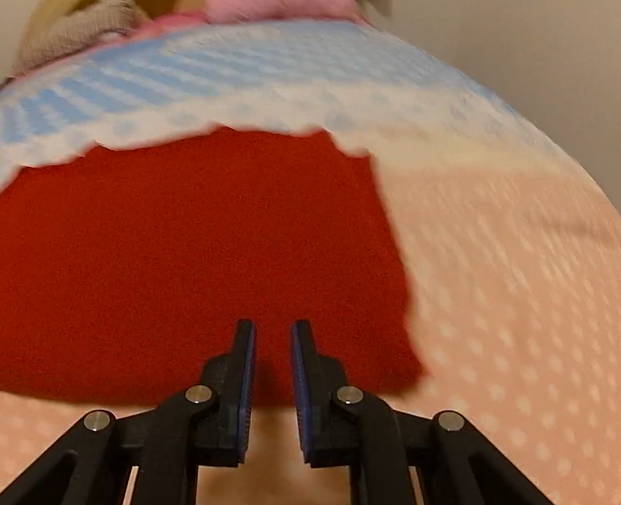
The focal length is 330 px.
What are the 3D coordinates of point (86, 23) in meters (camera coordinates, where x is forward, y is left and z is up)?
(0.919, 0.913, 0.977)

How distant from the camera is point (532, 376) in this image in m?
0.15

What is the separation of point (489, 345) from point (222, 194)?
211mm

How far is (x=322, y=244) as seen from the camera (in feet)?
0.67

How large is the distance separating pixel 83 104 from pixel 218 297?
0.51 meters

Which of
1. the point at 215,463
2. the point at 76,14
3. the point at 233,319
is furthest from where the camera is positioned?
the point at 76,14

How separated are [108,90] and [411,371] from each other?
0.65 m

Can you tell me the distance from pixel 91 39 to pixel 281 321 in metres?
1.49

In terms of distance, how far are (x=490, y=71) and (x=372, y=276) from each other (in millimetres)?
1720

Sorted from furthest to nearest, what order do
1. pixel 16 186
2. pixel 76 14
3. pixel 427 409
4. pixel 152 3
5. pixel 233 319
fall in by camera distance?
pixel 152 3
pixel 76 14
pixel 16 186
pixel 233 319
pixel 427 409

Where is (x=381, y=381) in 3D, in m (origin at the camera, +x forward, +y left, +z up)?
(0.145, -0.034, -0.059)

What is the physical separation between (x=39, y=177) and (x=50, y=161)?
38 mm

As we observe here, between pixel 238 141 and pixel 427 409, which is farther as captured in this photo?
pixel 238 141

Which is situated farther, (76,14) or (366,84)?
(76,14)

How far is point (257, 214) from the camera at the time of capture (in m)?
0.23

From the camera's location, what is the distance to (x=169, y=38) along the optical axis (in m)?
0.79

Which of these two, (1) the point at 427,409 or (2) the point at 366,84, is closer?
(1) the point at 427,409

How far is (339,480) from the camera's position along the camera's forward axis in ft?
0.38

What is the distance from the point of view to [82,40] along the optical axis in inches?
36.70

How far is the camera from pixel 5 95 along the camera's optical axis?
26.69 inches

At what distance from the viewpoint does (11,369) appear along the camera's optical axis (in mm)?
129

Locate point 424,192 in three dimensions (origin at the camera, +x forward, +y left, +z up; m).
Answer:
(0.262, -0.095, 0.049)

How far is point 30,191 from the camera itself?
0.823 ft
